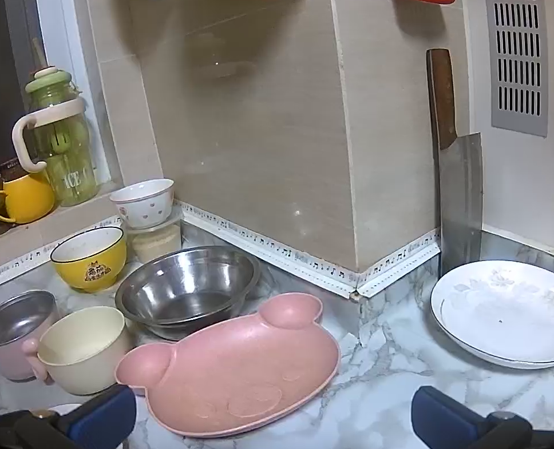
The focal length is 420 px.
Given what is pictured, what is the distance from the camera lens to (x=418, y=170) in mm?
471

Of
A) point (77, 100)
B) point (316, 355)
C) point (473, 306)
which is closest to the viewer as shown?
point (316, 355)

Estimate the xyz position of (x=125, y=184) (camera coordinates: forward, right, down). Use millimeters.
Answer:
(754, -278, -80)

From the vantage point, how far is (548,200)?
1.522 feet

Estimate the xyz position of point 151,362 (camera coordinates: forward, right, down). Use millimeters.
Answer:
(433, -137, 147)

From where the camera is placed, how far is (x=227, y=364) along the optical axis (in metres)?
0.436

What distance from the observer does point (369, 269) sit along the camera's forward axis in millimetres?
450

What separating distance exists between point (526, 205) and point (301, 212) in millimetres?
297

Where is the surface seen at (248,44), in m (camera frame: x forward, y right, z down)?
(0.453, -0.032, -0.204)

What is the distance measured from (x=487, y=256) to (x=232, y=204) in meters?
0.372

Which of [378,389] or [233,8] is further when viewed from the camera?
[233,8]

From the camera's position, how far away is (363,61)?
37.8cm

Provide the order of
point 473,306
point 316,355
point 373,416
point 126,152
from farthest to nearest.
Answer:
point 126,152 > point 473,306 > point 316,355 > point 373,416

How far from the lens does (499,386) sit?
0.355 metres

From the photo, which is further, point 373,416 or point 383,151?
point 383,151

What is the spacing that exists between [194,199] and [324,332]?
1.218ft

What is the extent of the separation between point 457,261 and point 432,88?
230 mm

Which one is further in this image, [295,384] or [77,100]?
[77,100]

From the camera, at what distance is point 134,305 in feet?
1.738

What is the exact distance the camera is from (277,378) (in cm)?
41.0

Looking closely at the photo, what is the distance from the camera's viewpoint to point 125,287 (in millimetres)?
538

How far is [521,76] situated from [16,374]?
717 millimetres

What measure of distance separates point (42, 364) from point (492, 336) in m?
0.510
